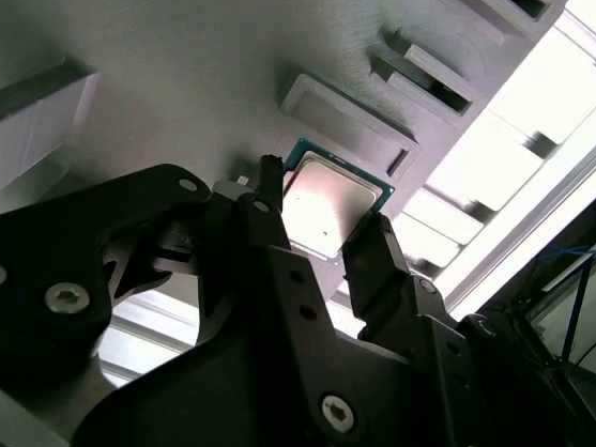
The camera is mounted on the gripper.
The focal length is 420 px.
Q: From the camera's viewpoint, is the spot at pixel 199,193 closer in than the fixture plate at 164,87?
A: Yes.
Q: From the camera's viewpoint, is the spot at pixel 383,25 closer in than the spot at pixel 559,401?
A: No.
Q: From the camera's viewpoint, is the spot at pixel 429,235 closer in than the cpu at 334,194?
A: No.
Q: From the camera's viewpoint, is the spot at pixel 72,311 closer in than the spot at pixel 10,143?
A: Yes.
